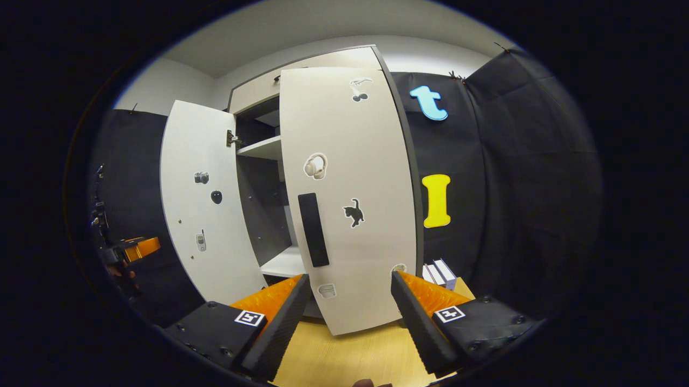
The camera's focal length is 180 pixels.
Measure how far pixel (380, 221) and pixel (451, 111) are from each other. Measure in mm. No need to be exact. Format: JSON
Answer: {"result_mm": 954}
Measure how far pixel (412, 220) and pixel (419, 308) are from each other. Measure in mm. No need to be exact. Format: JSON
Answer: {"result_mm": 307}
Measure how far pixel (317, 142) and pixel (340, 107) are from each other. Measure in mm. No need to be exact. Format: JSON
Answer: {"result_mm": 109}
I'd like to know how much farther pixel (451, 111) is than pixel (419, 308) from where the camera is. Measure in mm. No need to be exact. Format: JSON
Answer: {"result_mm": 719}
Please tell me the depth of pixel (468, 122) as seen from the camera. Measure in mm. No need to be exact. Format: JSON
Answer: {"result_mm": 780}
